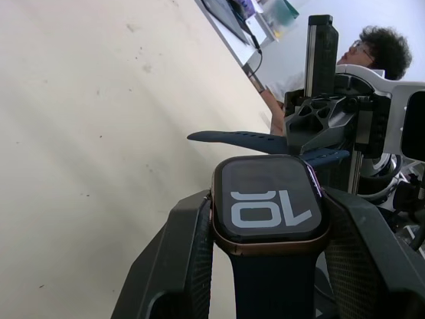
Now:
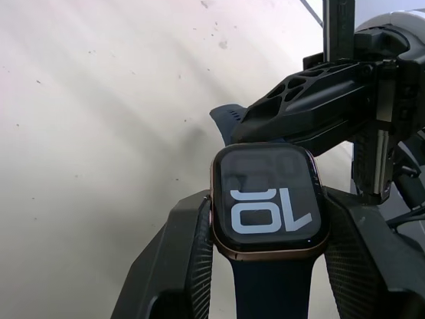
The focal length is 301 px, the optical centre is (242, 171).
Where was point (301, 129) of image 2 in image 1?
moved
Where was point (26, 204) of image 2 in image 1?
out of view
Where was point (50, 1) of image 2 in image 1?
out of view
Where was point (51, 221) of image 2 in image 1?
out of view
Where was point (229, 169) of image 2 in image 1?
moved
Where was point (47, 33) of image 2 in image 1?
out of view
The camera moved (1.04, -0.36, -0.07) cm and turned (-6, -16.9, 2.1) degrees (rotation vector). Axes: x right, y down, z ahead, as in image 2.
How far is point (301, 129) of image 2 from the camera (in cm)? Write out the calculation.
Match in image 1: it moved, so can't triangulate
Depth ≈ 11.1 cm
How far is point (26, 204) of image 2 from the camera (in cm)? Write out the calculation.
Match in image 1: out of view, so can't triangulate
Depth ≈ 13.3 cm
